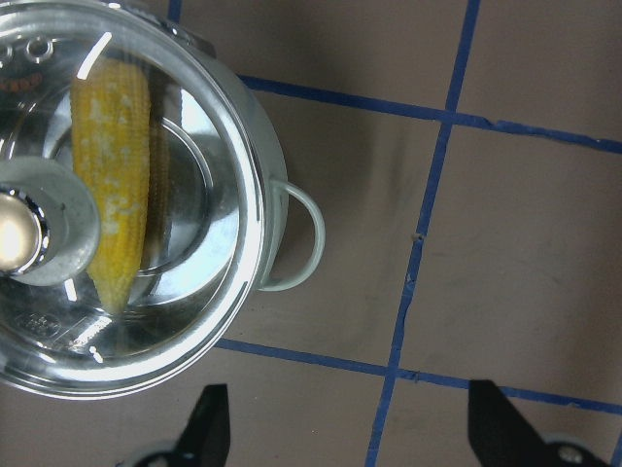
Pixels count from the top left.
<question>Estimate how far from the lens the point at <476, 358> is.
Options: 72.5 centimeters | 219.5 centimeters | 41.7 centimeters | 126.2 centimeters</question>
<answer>41.7 centimeters</answer>
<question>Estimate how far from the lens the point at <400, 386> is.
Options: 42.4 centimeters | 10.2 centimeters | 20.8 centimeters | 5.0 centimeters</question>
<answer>42.4 centimeters</answer>
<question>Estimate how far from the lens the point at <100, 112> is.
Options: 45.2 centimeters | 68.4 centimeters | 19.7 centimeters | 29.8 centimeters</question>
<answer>29.8 centimeters</answer>
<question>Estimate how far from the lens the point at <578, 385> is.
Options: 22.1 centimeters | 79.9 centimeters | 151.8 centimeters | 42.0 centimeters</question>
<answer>42.0 centimeters</answer>
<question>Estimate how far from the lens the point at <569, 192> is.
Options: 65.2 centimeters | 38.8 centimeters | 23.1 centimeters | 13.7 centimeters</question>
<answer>38.8 centimeters</answer>
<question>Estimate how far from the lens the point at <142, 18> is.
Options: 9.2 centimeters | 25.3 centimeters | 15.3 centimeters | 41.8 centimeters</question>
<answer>25.3 centimeters</answer>
